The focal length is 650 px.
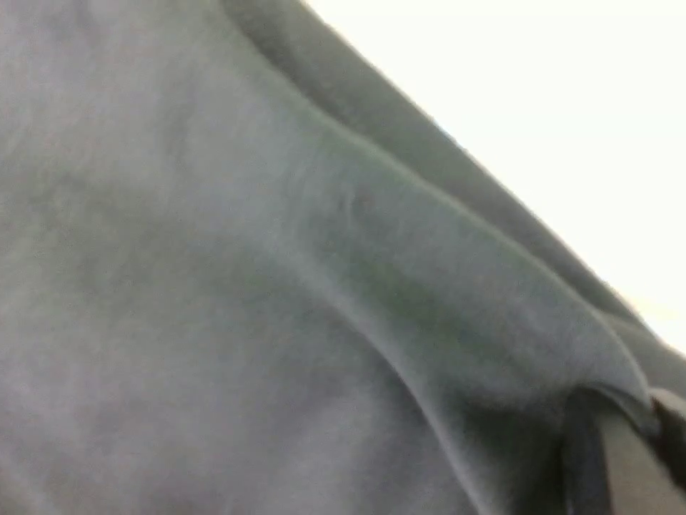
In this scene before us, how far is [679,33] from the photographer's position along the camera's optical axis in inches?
6.61

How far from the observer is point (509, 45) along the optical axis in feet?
0.568

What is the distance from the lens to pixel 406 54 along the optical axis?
0.176m

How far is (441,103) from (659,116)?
58 millimetres

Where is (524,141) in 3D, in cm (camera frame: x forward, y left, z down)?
(17.3, -4.9, -3.1)

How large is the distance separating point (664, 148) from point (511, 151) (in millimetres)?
40

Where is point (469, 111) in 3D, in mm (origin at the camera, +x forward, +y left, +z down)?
(174, -34, -39)

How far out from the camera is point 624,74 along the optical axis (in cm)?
17.0

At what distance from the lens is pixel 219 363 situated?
159 millimetres

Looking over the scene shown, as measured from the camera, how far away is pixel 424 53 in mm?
176

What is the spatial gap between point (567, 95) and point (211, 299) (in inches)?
4.22

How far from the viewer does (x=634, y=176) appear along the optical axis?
170mm

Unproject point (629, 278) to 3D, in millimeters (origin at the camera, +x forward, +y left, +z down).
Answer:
(171, -77, 6)

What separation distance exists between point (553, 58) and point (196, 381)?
12.4cm

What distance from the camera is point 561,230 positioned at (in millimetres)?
172

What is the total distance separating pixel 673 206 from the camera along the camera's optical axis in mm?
169

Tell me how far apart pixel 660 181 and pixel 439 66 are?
0.067m

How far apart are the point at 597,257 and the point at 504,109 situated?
0.047 m
